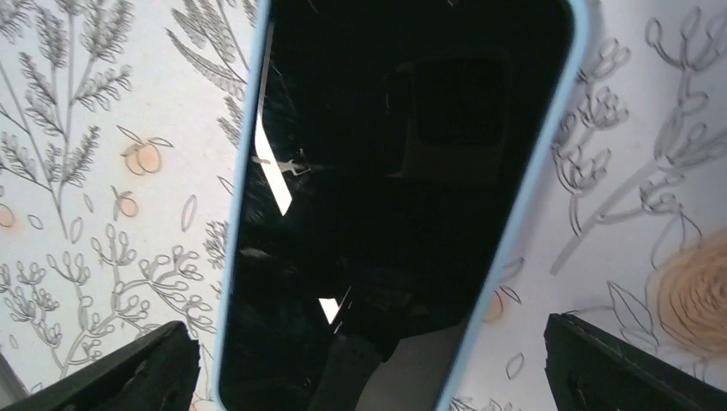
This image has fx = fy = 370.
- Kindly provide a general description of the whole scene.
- A phone with a dark, reflective screen and a light blue edge lies on a white surface decorated with line drawings of plants and orange-toned flowers or fruit. Two dark gripper fingers enter from the lower left and lower right. Bright patches and dim shapes are reflected in the screen.
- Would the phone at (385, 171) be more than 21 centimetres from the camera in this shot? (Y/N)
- N
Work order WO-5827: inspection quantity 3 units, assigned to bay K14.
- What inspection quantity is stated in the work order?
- 3 units
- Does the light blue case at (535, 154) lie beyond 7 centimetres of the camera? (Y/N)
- Y
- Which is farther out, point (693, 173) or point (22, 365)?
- point (22, 365)
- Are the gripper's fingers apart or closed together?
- The gripper's fingers are apart.
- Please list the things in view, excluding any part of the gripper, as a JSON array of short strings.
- ["phone with a black screen and light blue edge", "white surface with a plant and flower pattern"]
